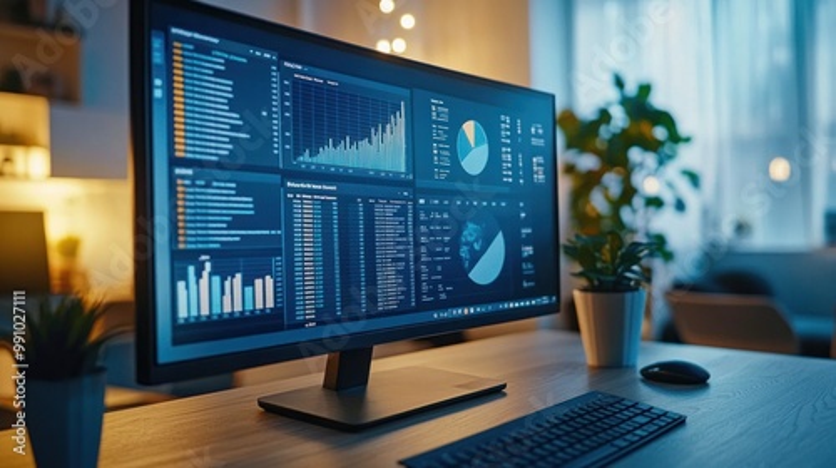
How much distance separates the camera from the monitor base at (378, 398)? I'd say 139.8cm.
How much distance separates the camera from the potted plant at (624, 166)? I'd say 309.6cm.
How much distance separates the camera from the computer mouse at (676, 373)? I'd say 153.0cm.
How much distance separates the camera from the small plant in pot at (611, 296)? I'd say 166.5cm.
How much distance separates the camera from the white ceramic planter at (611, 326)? I'd say 165.9cm.
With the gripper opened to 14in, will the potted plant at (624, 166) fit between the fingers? nope
